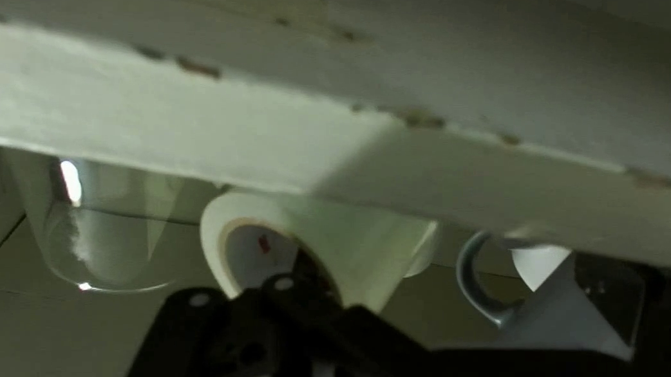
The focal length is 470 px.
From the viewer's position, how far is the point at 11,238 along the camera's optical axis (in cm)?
39.7

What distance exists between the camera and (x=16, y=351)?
1.062 feet

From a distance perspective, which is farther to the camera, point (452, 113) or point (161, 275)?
point (161, 275)

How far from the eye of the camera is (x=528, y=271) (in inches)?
9.48

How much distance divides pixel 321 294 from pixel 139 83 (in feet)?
0.203

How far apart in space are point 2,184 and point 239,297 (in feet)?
1.146

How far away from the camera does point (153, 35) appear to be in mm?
76

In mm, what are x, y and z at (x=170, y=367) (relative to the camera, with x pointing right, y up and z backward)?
(-30, -33, -89)

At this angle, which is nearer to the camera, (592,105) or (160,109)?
(160,109)

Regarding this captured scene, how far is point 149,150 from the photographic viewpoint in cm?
7.9

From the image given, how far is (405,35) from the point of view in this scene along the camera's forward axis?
0.124 metres

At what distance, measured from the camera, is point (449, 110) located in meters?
0.084

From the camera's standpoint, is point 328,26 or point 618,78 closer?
point 328,26

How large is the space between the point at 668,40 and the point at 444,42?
1.011 feet

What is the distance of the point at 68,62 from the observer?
7.0cm

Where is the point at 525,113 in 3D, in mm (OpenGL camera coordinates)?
(39, 15, -95)
